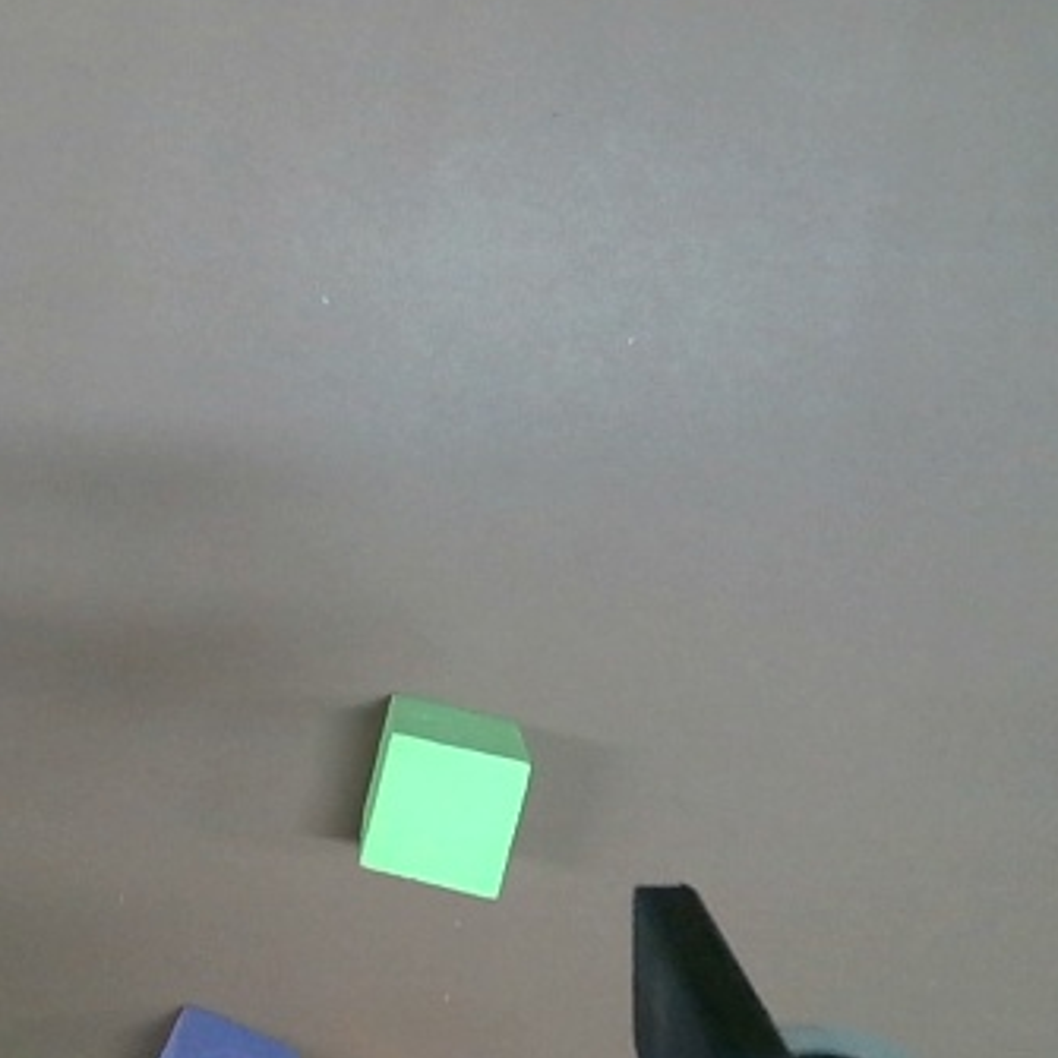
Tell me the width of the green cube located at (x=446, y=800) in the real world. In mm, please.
62

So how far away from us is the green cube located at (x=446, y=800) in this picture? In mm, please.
506

